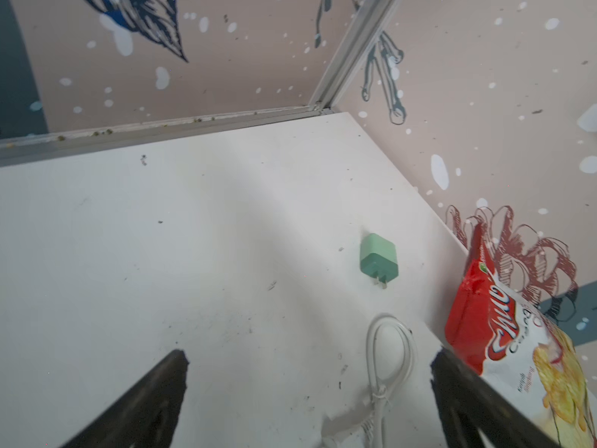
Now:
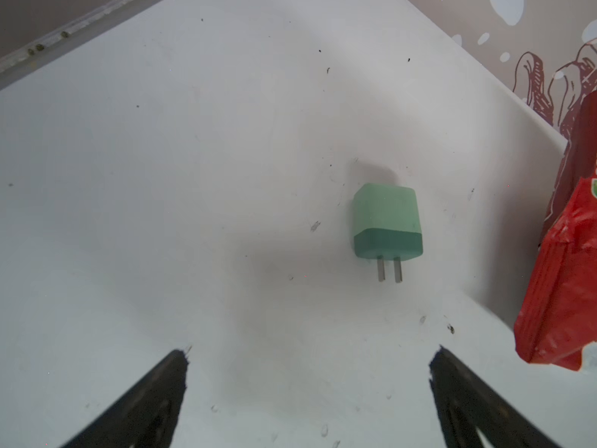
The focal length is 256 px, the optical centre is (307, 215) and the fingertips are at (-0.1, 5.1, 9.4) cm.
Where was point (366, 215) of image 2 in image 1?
[371, 247]
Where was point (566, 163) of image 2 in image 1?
[468, 257]
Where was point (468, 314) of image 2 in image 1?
[420, 327]
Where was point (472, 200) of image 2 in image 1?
[422, 268]
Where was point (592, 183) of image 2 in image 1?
[479, 264]
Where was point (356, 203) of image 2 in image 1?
[364, 243]
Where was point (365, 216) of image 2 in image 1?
[371, 247]
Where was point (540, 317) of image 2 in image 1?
[457, 321]
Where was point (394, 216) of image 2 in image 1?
[385, 252]
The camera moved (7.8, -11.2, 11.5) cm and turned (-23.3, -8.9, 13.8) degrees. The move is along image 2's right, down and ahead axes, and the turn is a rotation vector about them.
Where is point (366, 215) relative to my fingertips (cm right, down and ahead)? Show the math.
Match in image 1: (371, 247)
Lens distortion: small
With the camera's turn undone = (371, 247) rotated by (23.3, 8.9, -13.8) degrees = (413, 117)
Parallax in y = 117 - 215 = -98 px
Pixels from centre = 117 - 215 = -98 px
Depth = (focal length * move down - pixels from centre * move ahead) / parallax = (256 * (-11.2) - (-98) * 11.5) / (-98) = (-2867.2 - (-1127)) / (-98) = -1740.2 / (-98) = 17.8 cm
Right of the camera = (x - centre x) * depth / focal length = (366 - 307) * 17.8 / 256 = 4.1 cm
Down from the camera = (y - centre y) * depth / focal length = (215 - 215) * 17.8 / 256 = 0.0 cm
Offset = (right, down, depth) - fingertips = (4.1, 0.0, 17.8) - (-0.1, 5.1, 9.4) = (4.2, -5.1, 8.4) cm
Between the fingers? no
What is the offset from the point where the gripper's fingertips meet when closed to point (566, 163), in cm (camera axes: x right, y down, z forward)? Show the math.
Match in image 1: (468, 257)
Lens distortion: small, but non-square pixels can throw off triangulation
Estimated depth ≈ 19.1 cm
Right of the camera ≈ 19.4 cm
Down from the camera ≈ -3.6 cm
Offset = (right, down, depth) - fingertips = (19.4, -3.6, 19.1) - (-0.1, 5.1, 9.4) = (19.5, -8.7, 9.7) cm
Between the fingers? no
